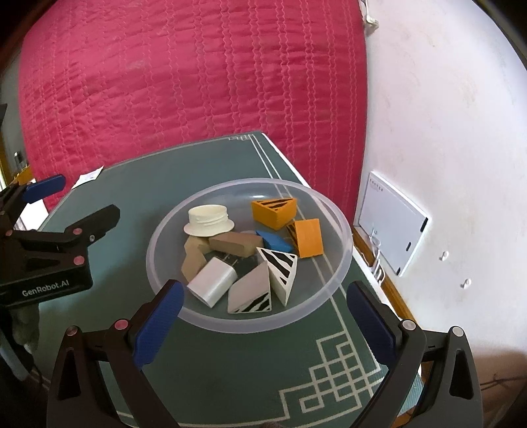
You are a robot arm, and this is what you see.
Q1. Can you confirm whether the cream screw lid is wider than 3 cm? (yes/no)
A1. yes

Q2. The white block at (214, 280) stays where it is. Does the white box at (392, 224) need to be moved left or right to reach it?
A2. left

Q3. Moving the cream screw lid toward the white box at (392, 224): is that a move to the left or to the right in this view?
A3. right

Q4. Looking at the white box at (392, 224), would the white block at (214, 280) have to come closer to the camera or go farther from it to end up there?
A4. farther

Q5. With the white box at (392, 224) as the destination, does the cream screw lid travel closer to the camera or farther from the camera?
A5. farther

